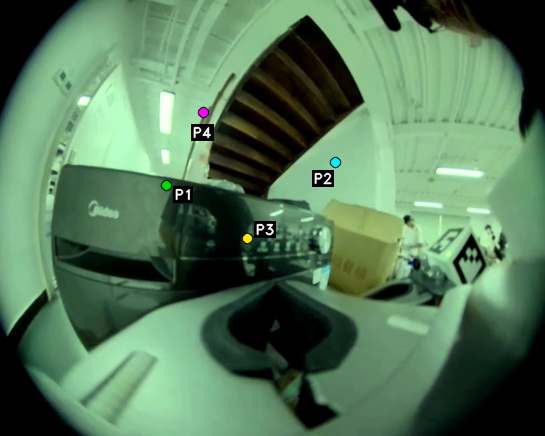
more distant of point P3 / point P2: Point P2
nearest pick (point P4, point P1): Point P1
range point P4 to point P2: 7.5 ft
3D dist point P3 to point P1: 0.4 ft
